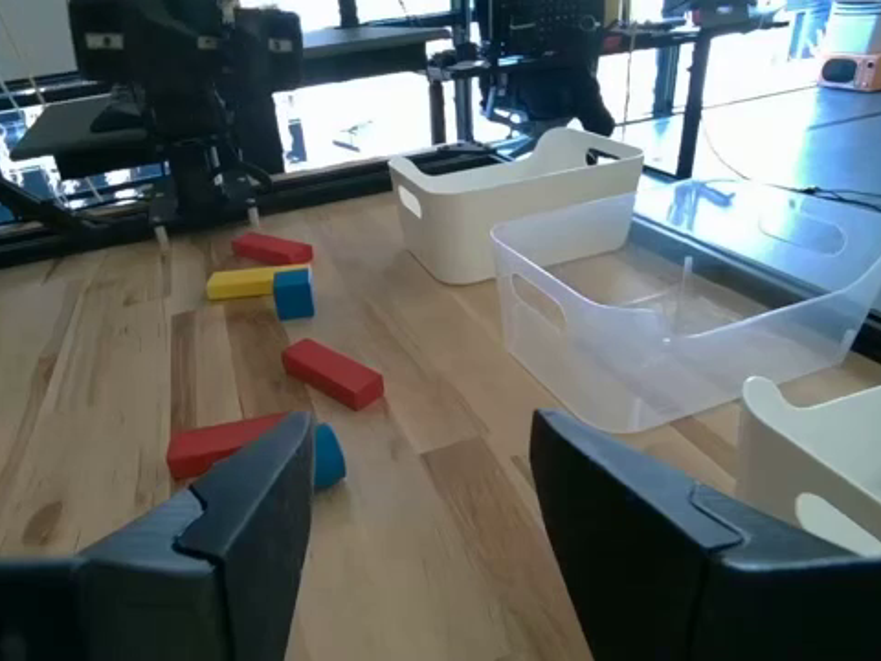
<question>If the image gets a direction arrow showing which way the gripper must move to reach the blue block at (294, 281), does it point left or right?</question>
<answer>Left</answer>
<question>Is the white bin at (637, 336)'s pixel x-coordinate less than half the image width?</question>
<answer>No</answer>
